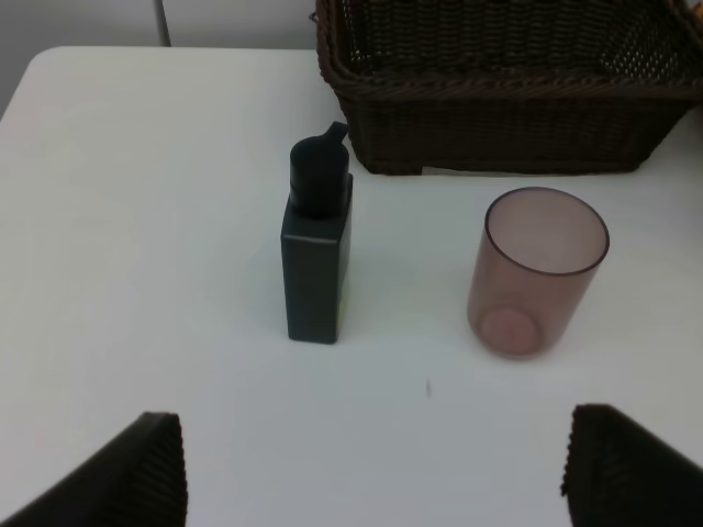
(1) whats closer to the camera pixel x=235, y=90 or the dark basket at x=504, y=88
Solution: The dark basket at x=504, y=88.
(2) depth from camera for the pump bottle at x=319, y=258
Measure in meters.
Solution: 0.372 m.
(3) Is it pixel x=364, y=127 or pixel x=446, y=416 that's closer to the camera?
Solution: Pixel x=446, y=416.
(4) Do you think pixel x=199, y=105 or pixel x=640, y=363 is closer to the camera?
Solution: Pixel x=640, y=363.
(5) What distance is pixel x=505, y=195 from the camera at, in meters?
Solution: 0.390 m.
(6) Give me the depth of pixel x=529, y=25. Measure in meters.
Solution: 0.620 m.
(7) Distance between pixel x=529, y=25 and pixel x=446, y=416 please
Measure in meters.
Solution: 0.391 m.
